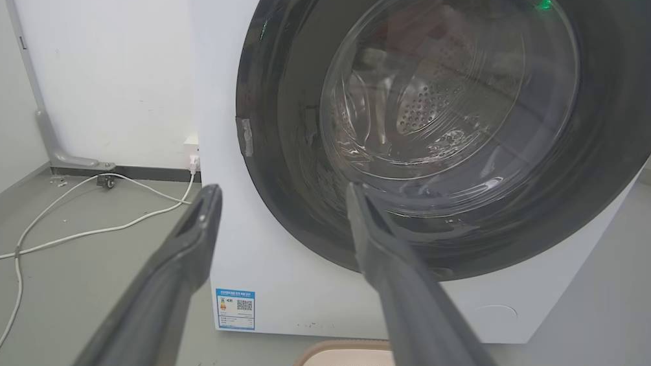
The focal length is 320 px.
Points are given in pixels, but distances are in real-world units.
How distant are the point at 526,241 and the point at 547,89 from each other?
0.207 meters

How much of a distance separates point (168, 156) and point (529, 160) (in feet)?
3.505

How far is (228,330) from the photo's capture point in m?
0.621

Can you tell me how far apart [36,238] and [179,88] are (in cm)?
60.6

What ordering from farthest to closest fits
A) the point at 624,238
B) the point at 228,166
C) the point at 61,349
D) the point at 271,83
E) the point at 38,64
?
the point at 624,238
the point at 38,64
the point at 61,349
the point at 228,166
the point at 271,83

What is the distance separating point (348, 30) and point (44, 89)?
1.100 m

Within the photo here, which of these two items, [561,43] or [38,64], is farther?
[38,64]

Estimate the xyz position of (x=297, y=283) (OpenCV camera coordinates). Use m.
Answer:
(-0.049, 0.173, 0.553)

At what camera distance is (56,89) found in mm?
918

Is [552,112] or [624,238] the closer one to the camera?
[552,112]

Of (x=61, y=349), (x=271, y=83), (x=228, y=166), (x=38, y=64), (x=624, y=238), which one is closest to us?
(x=271, y=83)

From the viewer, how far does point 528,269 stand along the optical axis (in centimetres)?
56.1

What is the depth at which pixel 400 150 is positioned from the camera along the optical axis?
481 millimetres

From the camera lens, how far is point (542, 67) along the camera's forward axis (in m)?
0.401

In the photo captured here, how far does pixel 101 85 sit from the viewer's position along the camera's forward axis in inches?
36.71

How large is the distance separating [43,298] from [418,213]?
83.5 centimetres

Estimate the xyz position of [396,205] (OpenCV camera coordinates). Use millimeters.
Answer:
(102, 31, 475)

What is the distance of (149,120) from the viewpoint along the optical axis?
40.13 inches

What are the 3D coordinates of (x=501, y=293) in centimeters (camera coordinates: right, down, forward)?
(30.6, 19.4, 59.1)

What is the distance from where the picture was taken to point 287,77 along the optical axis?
35.2 cm

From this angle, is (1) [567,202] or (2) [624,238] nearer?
(1) [567,202]

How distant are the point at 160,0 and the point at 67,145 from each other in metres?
0.629

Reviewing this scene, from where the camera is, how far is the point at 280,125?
377mm
